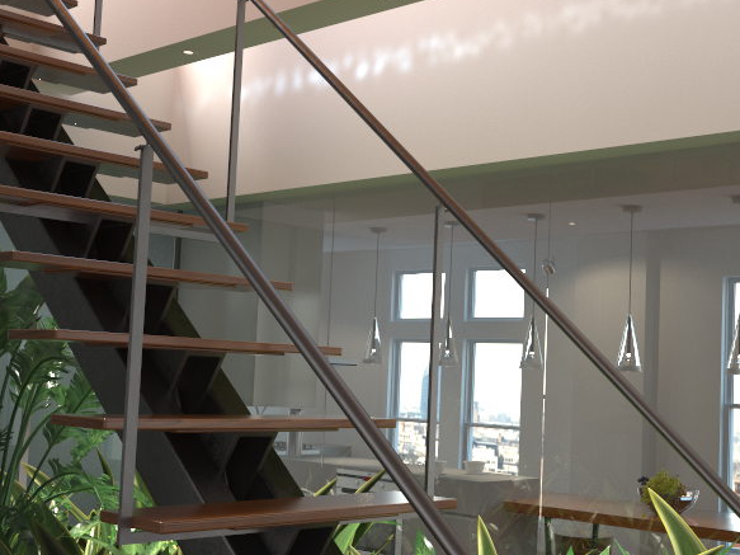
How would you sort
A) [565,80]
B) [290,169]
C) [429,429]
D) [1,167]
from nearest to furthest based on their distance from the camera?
[429,429]
[1,167]
[565,80]
[290,169]

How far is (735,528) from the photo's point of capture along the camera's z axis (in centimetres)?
353

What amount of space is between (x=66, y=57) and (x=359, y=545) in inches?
97.3

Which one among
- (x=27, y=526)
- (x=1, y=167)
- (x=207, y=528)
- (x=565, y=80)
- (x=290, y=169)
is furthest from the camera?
(x=290, y=169)

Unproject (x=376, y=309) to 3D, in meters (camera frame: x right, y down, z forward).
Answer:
(0.03, 0.14, 4.80)

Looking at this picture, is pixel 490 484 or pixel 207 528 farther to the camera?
pixel 490 484

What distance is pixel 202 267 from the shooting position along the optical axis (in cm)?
572

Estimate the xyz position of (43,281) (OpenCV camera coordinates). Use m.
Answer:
(-0.80, 0.01, 2.83)

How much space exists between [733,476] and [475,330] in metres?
1.21

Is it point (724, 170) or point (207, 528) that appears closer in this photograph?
point (207, 528)

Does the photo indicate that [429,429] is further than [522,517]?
No

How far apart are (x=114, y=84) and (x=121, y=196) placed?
350 centimetres

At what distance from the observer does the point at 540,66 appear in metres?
4.09

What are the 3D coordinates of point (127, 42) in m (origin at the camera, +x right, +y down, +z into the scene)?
(-0.99, -0.96, 4.68)

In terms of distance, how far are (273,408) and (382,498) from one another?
282 cm

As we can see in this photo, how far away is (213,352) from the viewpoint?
8.39 ft

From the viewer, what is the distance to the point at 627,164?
3958 mm

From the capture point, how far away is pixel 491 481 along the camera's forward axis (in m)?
4.26

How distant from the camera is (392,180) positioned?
472 centimetres

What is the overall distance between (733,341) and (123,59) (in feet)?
8.82

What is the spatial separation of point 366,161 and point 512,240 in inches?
30.5

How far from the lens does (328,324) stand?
16.4ft

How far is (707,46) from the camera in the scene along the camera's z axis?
3.60m
